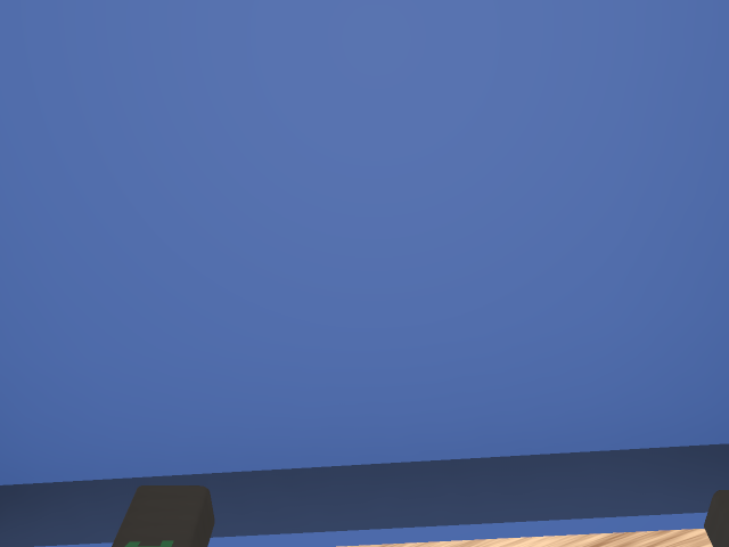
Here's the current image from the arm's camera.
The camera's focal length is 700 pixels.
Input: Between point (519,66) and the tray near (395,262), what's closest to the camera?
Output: That's point (519,66).
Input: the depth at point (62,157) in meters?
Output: 0.140 m from the camera.
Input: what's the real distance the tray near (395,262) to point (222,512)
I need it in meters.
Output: It comes to 0.075 m.
